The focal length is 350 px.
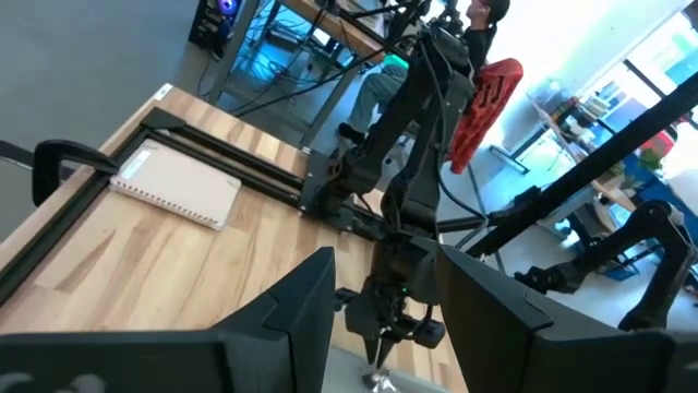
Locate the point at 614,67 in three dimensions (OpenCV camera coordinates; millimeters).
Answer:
(3040, -1543, 4056)

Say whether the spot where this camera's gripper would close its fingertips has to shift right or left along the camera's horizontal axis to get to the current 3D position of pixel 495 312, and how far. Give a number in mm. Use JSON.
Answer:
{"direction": "right", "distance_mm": 18}

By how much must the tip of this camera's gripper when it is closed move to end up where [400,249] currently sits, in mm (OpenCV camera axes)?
(54, 47, 363)

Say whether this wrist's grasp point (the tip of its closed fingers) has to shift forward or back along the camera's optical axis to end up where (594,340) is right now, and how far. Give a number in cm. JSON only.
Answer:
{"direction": "back", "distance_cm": 6.4}

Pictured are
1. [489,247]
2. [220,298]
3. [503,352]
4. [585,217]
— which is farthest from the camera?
[585,217]

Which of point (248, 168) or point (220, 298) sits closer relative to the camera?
point (220, 298)

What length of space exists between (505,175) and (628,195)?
124.7cm

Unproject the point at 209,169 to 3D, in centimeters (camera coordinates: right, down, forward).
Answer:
(-26.9, -5.7, 66.5)

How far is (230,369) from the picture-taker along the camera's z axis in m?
0.036

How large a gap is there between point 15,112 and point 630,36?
530.1 cm

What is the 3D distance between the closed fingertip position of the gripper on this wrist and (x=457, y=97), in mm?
445

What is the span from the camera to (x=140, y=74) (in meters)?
2.067

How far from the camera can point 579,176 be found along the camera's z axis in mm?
660

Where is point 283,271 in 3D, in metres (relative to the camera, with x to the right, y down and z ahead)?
(-0.122, 0.125, 0.621)

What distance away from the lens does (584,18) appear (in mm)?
3890

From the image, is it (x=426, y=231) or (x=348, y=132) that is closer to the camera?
(x=426, y=231)

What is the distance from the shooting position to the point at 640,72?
397.9 centimetres

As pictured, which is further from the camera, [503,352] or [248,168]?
[248,168]

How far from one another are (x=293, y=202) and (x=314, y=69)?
271.5cm

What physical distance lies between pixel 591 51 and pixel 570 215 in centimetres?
195.2

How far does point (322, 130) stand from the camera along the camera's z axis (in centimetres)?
277.9

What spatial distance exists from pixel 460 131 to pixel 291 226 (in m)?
2.063

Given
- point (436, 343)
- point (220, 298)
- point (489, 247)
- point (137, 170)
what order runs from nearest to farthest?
point (436, 343) → point (220, 298) → point (137, 170) → point (489, 247)

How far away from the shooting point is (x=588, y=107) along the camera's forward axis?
389.5cm

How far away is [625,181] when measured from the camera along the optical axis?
3.421 meters

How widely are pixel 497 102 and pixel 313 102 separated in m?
1.414

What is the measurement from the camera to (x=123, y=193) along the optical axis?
54.9 centimetres
